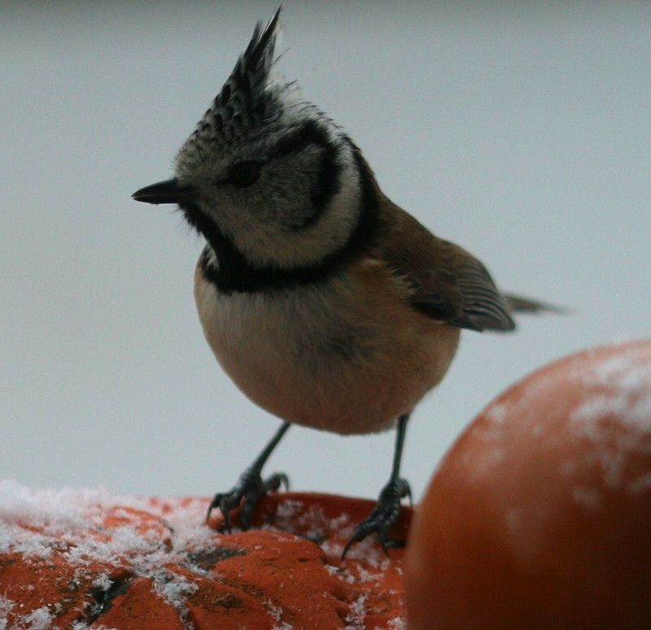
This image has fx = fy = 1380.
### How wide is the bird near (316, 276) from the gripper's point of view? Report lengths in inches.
About 1.9 inches

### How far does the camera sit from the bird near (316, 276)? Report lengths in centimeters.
About 27.3 centimeters

